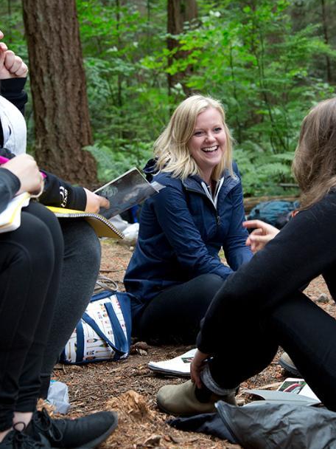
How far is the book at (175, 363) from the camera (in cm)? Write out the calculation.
Endpoints: (147, 366), (197, 351)
True span ≈ 25.5 cm
Span in the image = √((197 − 147)² + (366 − 351)²) = 52 px
Focal length ≈ 680 px
Distance = focal length × true span ÷ span in the image = 680 × 25.5 ÷ 52 = 333.5 cm
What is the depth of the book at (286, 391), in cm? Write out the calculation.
Endpoints: (243, 391), (318, 398)
True span ≈ 31.9 cm
Span in the image = √((318 − 243)² + (398 − 391)²) = 75 px
Distance = focal length × true span ÷ span in the image = 680 × 31.9 ÷ 75 = 289.2 cm
